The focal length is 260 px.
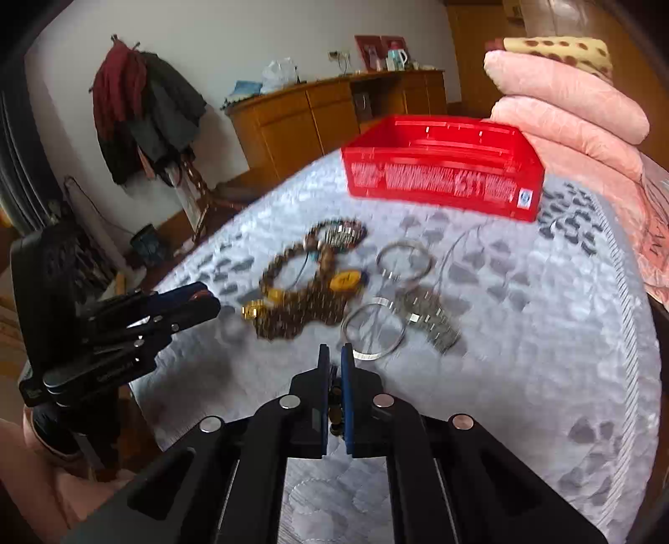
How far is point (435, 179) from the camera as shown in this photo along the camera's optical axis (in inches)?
9.83

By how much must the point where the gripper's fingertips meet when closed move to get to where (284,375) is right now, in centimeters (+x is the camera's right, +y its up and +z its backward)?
(-3.6, -2.7, -4.2)

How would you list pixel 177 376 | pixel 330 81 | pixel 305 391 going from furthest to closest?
pixel 330 81
pixel 177 376
pixel 305 391

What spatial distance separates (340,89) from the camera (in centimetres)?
142.3

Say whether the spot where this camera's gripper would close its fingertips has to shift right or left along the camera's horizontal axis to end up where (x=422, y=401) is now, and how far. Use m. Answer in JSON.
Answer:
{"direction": "right", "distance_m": 0.052}

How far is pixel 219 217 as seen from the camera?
1.524 meters

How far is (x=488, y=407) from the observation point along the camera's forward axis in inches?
4.80

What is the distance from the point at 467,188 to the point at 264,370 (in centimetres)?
26.3

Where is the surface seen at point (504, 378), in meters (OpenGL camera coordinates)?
(0.109, -0.060, -0.130)

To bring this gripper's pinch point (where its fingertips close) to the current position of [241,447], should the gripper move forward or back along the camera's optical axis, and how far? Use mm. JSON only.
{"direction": "back", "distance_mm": 68}

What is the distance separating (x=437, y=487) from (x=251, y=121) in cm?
172.7

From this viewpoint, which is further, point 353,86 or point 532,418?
point 353,86

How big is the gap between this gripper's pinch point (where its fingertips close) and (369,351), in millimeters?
49

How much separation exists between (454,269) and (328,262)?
11.1cm

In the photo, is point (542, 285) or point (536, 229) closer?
point (542, 285)

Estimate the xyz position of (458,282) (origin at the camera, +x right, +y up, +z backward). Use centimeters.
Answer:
(10.1, 0.2, -19.4)

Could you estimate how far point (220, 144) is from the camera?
155.2cm

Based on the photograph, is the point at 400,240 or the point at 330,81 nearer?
the point at 400,240

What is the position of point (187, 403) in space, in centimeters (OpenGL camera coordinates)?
(-11.6, -9.4, -16.5)

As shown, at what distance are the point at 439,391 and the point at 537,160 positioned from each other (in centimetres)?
27.5

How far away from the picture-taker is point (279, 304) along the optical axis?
0.688 ft

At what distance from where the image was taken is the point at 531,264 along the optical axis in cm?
18.5

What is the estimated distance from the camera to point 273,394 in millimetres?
161

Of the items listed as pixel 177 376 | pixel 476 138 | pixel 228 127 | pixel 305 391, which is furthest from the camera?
pixel 228 127

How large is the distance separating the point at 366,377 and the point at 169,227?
1914 mm

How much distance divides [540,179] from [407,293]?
0.194 m

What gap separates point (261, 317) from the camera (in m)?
0.205
